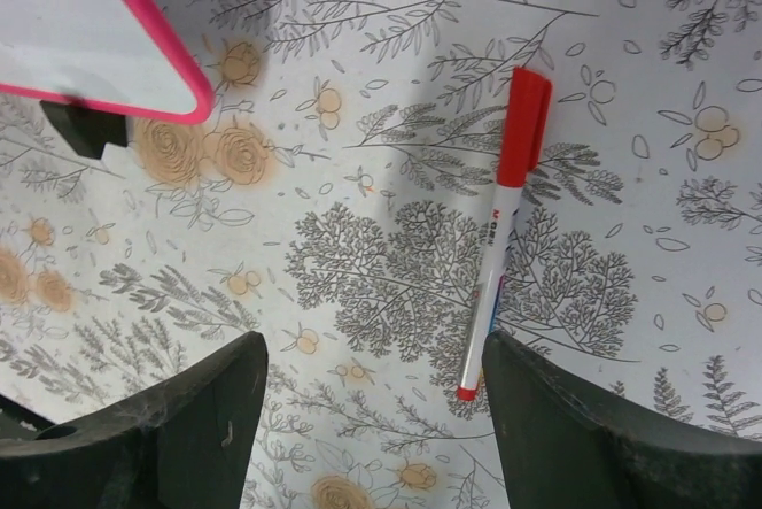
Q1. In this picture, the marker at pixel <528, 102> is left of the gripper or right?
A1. right

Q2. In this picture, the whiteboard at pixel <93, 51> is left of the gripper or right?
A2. left

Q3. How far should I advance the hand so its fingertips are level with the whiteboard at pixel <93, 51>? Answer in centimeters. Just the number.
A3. 9.7

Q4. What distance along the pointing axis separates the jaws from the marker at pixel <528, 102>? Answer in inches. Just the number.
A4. 3.1

